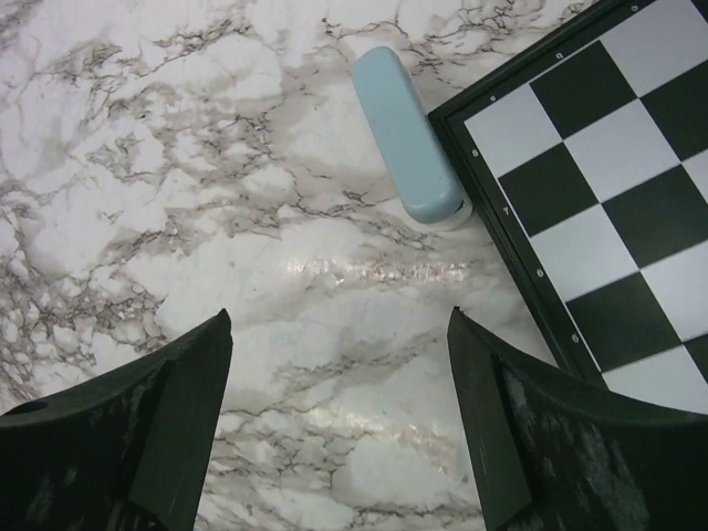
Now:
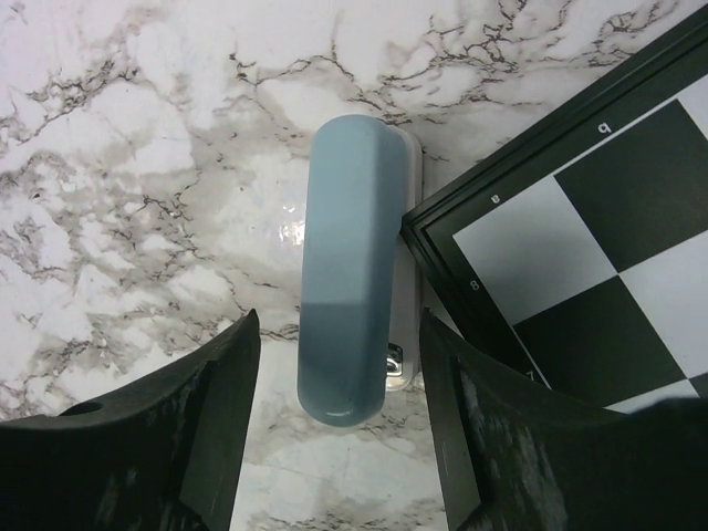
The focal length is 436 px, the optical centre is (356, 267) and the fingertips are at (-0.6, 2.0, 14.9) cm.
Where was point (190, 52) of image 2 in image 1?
[293, 16]
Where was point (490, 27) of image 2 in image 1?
[498, 7]
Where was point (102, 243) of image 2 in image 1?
[192, 152]
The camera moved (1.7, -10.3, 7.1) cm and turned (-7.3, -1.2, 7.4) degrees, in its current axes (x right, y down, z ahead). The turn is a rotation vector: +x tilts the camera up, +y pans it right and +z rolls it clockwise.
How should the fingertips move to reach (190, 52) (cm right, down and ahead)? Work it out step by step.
Same point in image 1: (293, 16)
Lens distortion: small
Without the rotation = (293, 16) rotated by (7.3, 1.2, -7.4) degrees = (259, -52)
Disparity in y = -52 − 52 = -104 px
Pixels from centre = -52 − 267 = -319 px
Depth = (focal length × move down − pixels from centre × move ahead) ÷ disparity = (436 × (-10.3) − (-319) × 7.1) ÷ (-104) = (-4490.8 − (-2264.9)) ÷ (-104) = -2225.9 ÷ (-104) = 21.4 cm
Right of the camera ≈ -8.3 cm
Down from the camera ≈ -10.7 cm
From the fingertips = (right, down, depth) − fingertips = (-8.3, -10.7, 21.4) − (-0.6, 2.0, 14.9) = (-7.7, -12.7, 6.5) cm
Is that point where the fingertips would close? no
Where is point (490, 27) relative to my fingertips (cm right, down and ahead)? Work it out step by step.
Same point in image 1: (498, 7)
Lens distortion: small
Without the rotation = (498, 7) rotated by (7.3, 1.2, -7.4) degrees = (480, -96)
Disparity in y = -96 − 27 = -123 px
Pixels from centre = -96 − 267 = -363 px
Depth = (focal length × move down − pixels from centre × move ahead) ÷ disparity = (436 × (-10.3) − (-363) × 7.1) ÷ (-123) = (-4490.8 − (-2577.3)) ÷ (-123) = -1913.5 ÷ (-123) = 15.6 cm
Right of the camera ≈ 4.8 cm
Down from the camera ≈ -8.8 cm
From the fingertips = (right, down, depth) − fingertips = (4.8, -8.8, 15.6) − (-0.6, 2.0, 14.9) = (5.4, -10.8, 0.7) cm
Is that point where the fingertips would close? no
